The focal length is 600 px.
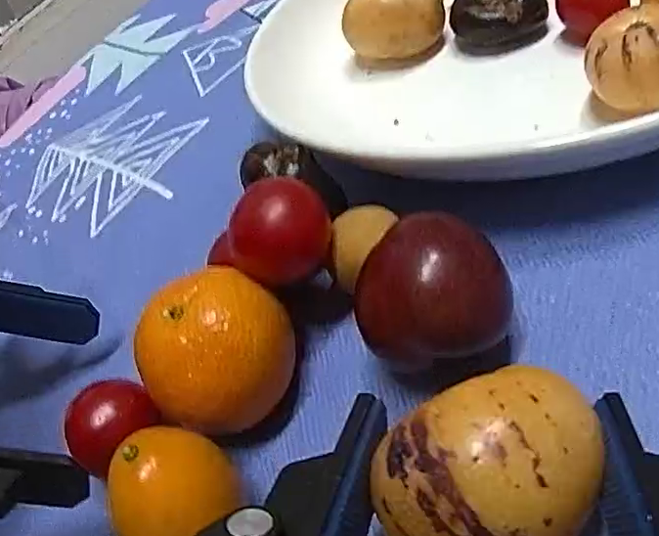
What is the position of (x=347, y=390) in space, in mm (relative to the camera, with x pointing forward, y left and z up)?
(167, -4, -34)

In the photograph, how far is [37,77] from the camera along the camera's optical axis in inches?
47.57

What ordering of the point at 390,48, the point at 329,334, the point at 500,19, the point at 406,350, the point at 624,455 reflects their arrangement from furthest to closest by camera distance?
1. the point at 390,48
2. the point at 500,19
3. the point at 329,334
4. the point at 406,350
5. the point at 624,455

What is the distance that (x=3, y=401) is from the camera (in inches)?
9.25

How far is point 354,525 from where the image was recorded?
91 mm

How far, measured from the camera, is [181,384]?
15.2 cm

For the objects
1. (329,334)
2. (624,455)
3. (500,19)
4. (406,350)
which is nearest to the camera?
(624,455)

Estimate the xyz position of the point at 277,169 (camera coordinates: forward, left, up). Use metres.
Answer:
(0.190, 0.017, 0.031)

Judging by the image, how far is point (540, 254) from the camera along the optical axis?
170 millimetres

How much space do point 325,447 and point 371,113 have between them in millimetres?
140

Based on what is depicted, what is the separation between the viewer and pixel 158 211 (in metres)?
0.275

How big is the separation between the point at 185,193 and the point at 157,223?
0.019 metres

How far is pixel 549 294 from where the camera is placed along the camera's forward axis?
15.9 cm

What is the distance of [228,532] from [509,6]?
0.223 metres

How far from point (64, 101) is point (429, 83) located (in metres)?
0.352

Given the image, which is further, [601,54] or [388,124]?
[388,124]

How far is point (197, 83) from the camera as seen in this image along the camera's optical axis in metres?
0.361

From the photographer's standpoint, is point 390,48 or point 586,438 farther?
point 390,48

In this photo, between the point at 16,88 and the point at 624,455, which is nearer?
the point at 624,455

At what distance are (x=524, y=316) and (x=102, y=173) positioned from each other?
26.7 cm

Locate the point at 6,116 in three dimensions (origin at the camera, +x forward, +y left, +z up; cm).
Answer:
(85.7, 54.2, 23.3)

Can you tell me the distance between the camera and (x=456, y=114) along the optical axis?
21.9 cm
